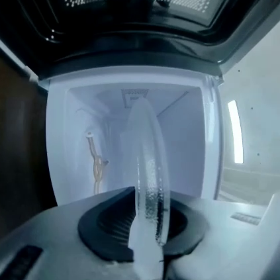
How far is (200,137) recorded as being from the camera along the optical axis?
125mm

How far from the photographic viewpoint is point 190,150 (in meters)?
0.148

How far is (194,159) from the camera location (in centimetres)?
13.9

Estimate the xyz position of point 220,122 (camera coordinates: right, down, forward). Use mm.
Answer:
(113, -24, 118)

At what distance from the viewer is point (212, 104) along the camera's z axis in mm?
118

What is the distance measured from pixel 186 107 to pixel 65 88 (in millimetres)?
180

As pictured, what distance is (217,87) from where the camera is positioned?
11.5cm

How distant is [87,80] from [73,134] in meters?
0.082

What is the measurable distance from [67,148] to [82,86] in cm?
8.8

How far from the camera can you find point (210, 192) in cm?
12.0

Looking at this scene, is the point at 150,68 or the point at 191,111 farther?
the point at 191,111

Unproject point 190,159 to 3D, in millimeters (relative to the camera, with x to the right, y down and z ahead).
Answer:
(81, 31, 150)

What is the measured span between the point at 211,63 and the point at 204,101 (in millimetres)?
49

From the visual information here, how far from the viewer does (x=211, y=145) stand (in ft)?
0.390

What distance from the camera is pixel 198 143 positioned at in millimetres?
130

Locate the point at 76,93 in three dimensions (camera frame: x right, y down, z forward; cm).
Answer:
(-9.0, -6.7, 11.9)

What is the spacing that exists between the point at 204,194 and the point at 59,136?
0.708ft

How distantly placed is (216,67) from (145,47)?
0.301 feet

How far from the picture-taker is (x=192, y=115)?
13.8 cm

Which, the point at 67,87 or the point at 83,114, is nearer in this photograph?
the point at 67,87

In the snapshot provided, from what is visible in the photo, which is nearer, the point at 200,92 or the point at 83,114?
the point at 200,92
